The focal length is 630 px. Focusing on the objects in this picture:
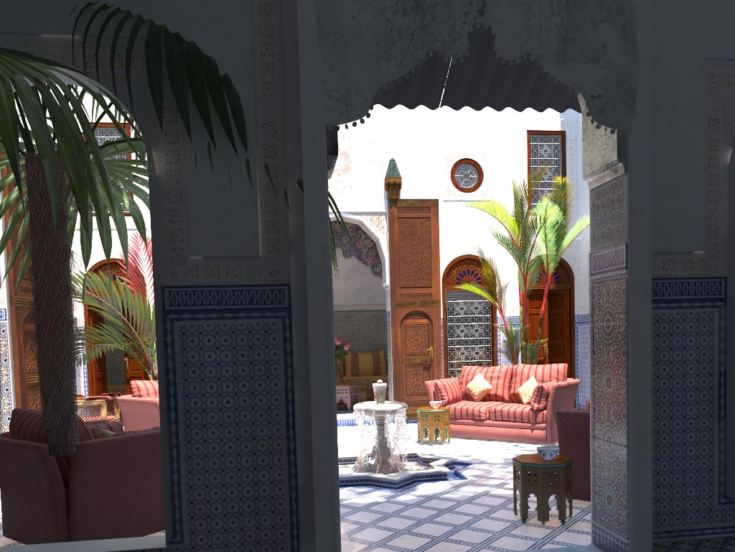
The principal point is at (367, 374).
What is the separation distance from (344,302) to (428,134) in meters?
2.98

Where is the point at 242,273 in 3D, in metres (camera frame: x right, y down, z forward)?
(-0.47, -0.38, 2.36)

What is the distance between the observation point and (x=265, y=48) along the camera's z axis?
7.64ft

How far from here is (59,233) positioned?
2618 millimetres

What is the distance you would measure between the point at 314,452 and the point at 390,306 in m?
5.11

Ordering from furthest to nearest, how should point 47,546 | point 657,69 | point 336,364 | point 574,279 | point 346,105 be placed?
point 336,364 > point 574,279 > point 657,69 > point 47,546 > point 346,105

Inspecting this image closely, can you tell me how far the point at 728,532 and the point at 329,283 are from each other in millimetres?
2034

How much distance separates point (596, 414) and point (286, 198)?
1492mm

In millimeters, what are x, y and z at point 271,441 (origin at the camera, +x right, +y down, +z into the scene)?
(-367, 253, 2408)

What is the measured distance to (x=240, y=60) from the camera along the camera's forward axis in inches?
91.0

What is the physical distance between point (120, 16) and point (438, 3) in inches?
44.5

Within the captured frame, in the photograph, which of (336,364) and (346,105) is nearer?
(346,105)

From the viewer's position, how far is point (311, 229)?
211 centimetres

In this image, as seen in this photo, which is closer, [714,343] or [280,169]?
[280,169]

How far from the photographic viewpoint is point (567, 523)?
127 inches

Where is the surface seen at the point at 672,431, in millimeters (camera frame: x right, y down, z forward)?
(1280, 236, 2642)

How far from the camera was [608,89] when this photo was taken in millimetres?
2223

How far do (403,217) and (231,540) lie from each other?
5287 mm

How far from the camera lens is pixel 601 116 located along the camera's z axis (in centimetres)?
223

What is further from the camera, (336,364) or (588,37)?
(336,364)

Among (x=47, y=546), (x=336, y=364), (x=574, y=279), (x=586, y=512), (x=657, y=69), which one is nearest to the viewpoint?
(x=47, y=546)

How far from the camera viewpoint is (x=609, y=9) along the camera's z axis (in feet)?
7.26

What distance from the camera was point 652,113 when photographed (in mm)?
2548
